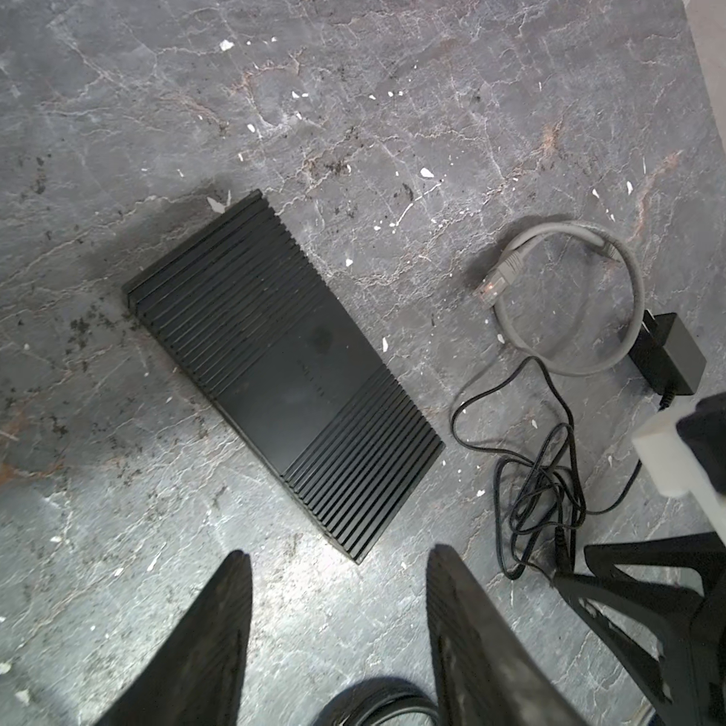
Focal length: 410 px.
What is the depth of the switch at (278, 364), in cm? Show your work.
Physical size: about 13.7 cm
Endpoints: (186, 240), (392, 518)
Apparent size = sqrt((392 - 186)^2 + (518 - 240)^2) = 346 px
Depth = focal length * physical size / apparent size = 410 * 13.7 / 346 = 16.2 cm
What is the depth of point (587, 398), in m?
0.28
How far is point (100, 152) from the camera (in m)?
0.17
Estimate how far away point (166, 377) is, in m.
0.17
